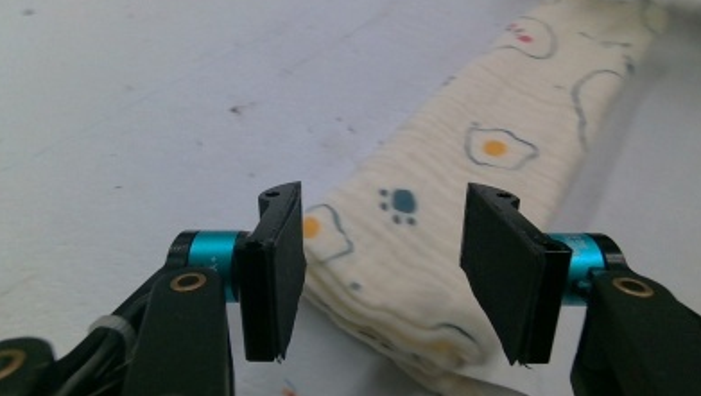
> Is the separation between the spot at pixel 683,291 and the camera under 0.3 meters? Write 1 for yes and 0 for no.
1
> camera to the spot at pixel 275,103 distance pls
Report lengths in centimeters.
20.1 centimeters.
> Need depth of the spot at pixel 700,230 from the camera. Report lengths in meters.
0.179 meters.
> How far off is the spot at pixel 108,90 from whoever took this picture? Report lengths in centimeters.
19.5 centimeters.
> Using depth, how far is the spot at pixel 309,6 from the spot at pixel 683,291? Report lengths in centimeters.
25.8 centimeters.
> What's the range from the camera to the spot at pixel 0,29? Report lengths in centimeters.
21.6 centimeters.
